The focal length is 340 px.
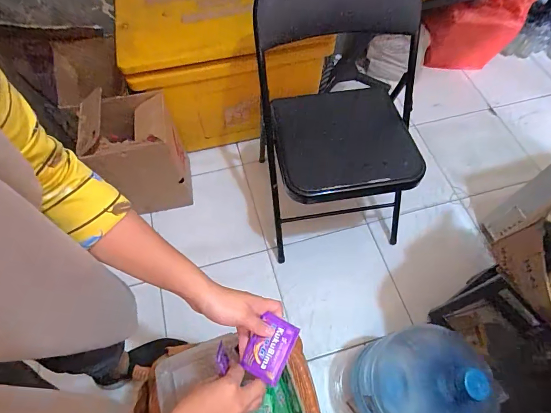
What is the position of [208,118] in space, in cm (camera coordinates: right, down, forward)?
(-25.6, -33.6, 129.9)

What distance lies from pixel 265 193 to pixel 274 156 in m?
0.36

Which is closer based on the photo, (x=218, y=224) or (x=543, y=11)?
(x=218, y=224)

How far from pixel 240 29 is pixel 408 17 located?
1.719 ft

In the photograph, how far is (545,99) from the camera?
1519 mm

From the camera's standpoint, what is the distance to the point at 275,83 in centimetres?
125.4

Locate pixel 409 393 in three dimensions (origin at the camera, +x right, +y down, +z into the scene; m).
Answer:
(0.359, 0.501, 0.914)

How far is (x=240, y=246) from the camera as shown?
4.236ft

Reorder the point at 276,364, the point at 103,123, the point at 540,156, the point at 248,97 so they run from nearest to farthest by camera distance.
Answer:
1. the point at 276,364
2. the point at 103,123
3. the point at 248,97
4. the point at 540,156

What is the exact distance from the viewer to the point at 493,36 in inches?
56.00

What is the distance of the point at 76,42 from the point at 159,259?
1.19 meters

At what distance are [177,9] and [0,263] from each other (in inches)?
46.70

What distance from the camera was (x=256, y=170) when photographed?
1.44 metres

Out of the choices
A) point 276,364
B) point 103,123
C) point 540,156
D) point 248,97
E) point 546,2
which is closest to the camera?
point 276,364

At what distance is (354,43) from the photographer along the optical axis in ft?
5.12

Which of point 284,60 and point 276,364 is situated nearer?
point 276,364

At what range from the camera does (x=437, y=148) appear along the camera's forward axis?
1.48 meters

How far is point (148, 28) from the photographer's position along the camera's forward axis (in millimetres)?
1250

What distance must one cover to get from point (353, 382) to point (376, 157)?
677 mm

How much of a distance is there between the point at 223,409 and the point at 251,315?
0.11m

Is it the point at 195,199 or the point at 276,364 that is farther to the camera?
the point at 195,199

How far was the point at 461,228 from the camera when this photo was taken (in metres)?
1.30

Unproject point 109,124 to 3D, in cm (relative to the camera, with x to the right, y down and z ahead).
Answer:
(-54.4, -26.8, 112.4)
